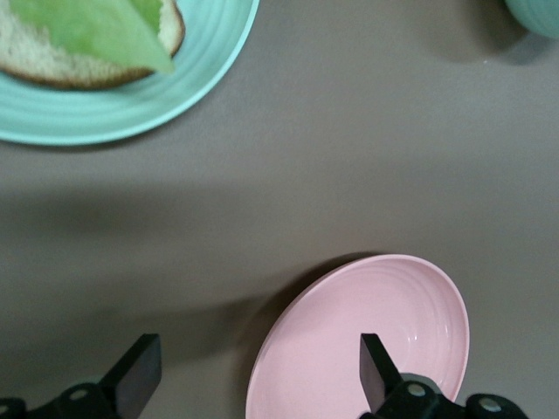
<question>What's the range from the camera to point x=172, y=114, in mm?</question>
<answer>168 mm.</answer>
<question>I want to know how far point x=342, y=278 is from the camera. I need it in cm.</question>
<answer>24.5 cm.</answer>
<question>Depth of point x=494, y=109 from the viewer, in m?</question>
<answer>0.290 m.</answer>
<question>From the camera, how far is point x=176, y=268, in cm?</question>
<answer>20.8 cm.</answer>
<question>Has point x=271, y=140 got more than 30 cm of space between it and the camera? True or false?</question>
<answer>False.</answer>
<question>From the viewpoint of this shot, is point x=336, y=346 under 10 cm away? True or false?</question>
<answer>False.</answer>
